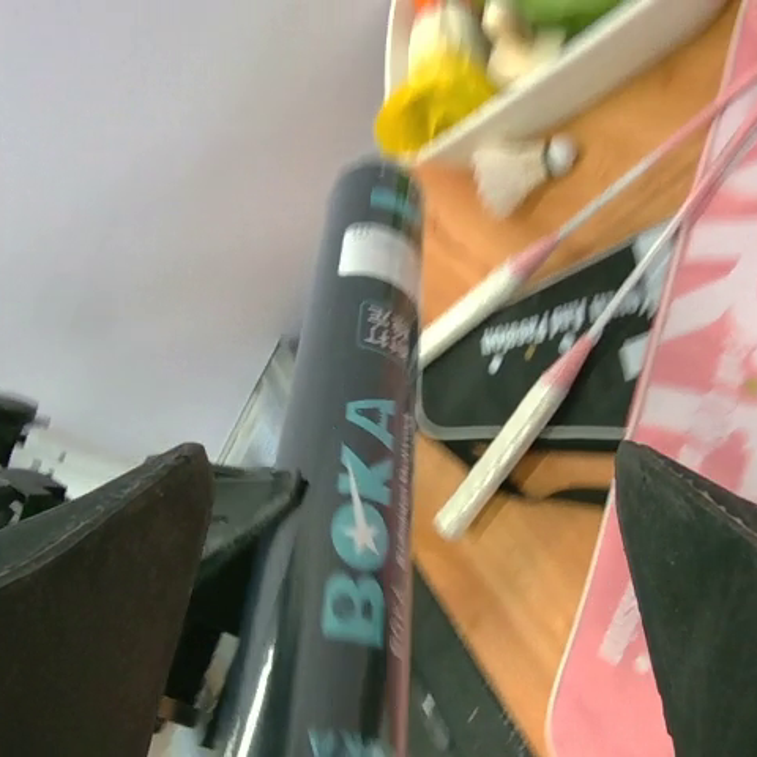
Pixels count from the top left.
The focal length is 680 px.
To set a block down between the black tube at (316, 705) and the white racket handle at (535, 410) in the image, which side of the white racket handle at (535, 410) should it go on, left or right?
left
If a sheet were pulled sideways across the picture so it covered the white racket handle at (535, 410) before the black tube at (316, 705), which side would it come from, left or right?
right
